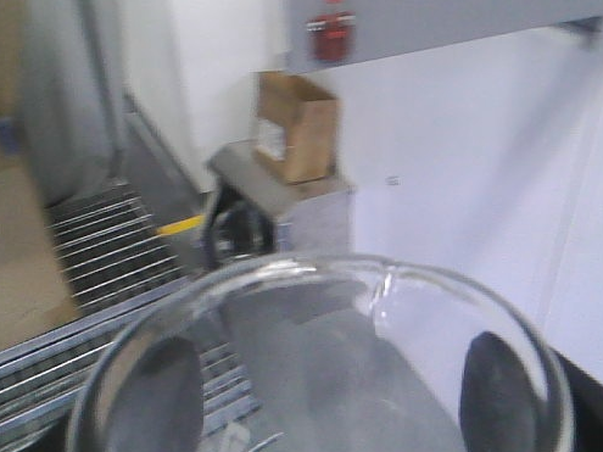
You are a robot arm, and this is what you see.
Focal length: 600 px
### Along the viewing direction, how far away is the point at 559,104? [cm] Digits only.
78.5

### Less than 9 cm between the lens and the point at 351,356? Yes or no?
No

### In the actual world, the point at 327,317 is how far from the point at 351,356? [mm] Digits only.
11

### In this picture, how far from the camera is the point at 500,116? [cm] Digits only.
89.9

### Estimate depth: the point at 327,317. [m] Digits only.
0.119

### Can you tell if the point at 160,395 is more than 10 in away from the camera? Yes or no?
No

